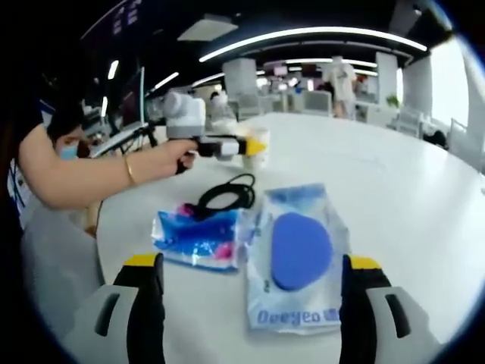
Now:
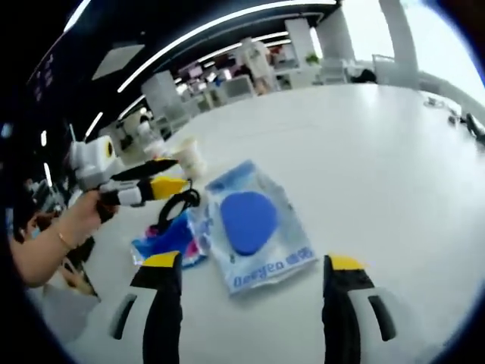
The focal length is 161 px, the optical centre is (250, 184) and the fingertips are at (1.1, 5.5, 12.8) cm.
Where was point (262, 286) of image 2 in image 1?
[289, 334]
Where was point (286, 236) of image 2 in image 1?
[334, 286]
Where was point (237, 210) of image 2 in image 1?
[292, 233]
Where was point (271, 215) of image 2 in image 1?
[326, 256]
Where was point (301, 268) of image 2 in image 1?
[336, 328]
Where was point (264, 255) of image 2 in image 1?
[303, 298]
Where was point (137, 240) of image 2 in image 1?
[165, 213]
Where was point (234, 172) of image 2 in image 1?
[304, 189]
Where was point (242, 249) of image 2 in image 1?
[281, 281]
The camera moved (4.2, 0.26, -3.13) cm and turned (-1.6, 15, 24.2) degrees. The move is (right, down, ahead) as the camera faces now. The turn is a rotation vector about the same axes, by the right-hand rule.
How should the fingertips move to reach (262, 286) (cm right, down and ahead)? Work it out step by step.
In image 1: (289, 334)
Lens distortion: too large to triangulate
Estimated depth ≈ 15.2 cm
Right of the camera ≈ 1.3 cm
Down from the camera ≈ 11.2 cm
From the fingertips = (right, down, depth) - fingertips = (1.3, 11.2, 15.2) - (1.1, 5.5, 12.8) = (0.2, 5.7, 2.4) cm
Between the fingers? no
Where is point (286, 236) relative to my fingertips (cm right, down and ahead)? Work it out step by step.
In image 1: (334, 286)
Lens distortion: too large to triangulate
Estimated depth ≈ 18.0 cm
Right of the camera ≈ 4.3 cm
Down from the camera ≈ 6.1 cm
From the fingertips = (right, down, depth) - fingertips = (4.3, 6.1, 18.0) - (1.1, 5.5, 12.8) = (3.2, 0.6, 5.2) cm
Between the fingers? no
